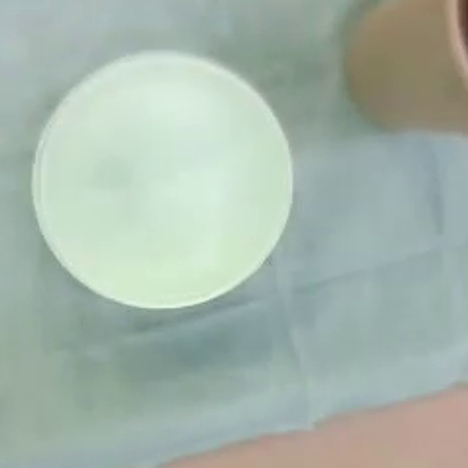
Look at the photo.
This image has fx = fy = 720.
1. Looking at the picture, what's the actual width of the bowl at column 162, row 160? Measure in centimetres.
About 12.1 centimetres, judging by the image.
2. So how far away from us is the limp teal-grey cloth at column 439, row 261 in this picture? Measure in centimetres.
Its depth is about 38.0 centimetres.
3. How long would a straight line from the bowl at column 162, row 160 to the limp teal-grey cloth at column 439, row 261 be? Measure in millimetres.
About 162 millimetres, straight-line.
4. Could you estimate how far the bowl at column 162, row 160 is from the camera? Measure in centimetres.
It's about 33.5 centimetres away.
